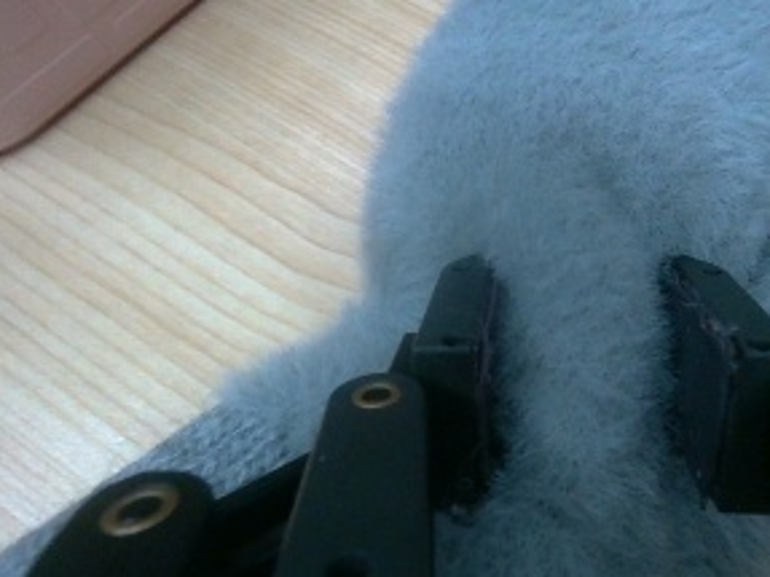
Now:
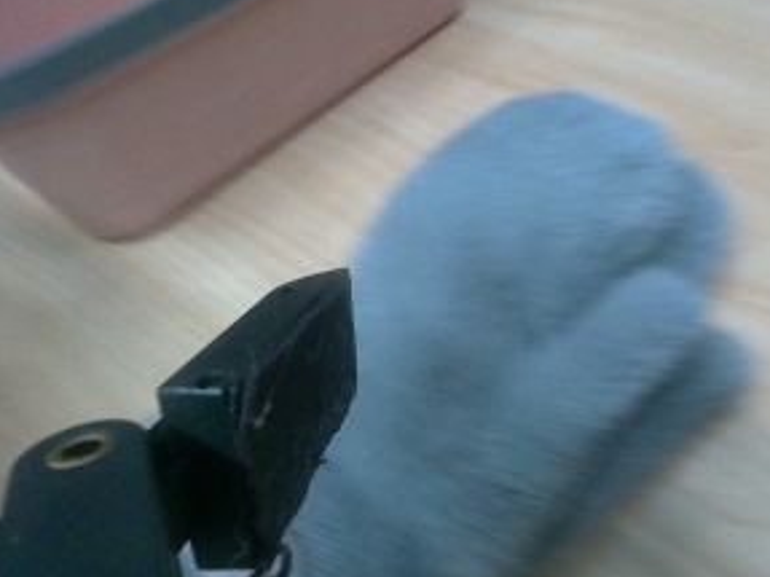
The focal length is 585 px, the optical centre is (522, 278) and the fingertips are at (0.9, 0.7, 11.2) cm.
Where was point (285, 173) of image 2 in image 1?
[207, 48]
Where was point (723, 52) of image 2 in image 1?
out of view
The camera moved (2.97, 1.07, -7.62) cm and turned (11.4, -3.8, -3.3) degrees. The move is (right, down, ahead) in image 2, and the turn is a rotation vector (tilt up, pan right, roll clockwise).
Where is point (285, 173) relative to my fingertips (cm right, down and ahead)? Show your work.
In image 1: (207, 48)
Lens distortion: small
Corrected for the turn = (207, 48) rotated by (-11.4, 3.8, 3.3) degrees = (281, 164)
Shift in y = 164 − 173 = -9 px, too small to triangulate
Depth ≈ 28.4 cm
Right of the camera = (x − centre x) × depth / focal length = (285 − 522) × 28.4 / 585 = -11.5 cm
Down from the camera = (y − centre y) × depth / focal length = (173 − 278) × 28.4 / 585 = -5.1 cm
From the fingertips = (right, down, depth) − fingertips = (-11.5, -5.1, 28.4) − (0.9, 0.7, 11.2) = (-12.4, -5.8, 17.2) cm
Between the fingers? no
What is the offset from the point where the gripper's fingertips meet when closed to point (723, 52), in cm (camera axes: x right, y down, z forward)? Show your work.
In image 1: out of view, so can't triangulate
Depth ≈ 31.8 cm
Right of the camera = (x − centre x) × depth / focal length = (723 − 522) × 31.8 / 585 = 10.9 cm
Down from the camera = (y − centre y) × depth / focal length = (52 − 278) × 31.8 / 585 = -12.3 cm
From the fingertips = (right, down, depth) − fingertips = (10.9, -12.3, 31.8) − (0.9, 0.7, 11.2) = (10.0, -13.0, 20.6) cm
Between the fingers? no
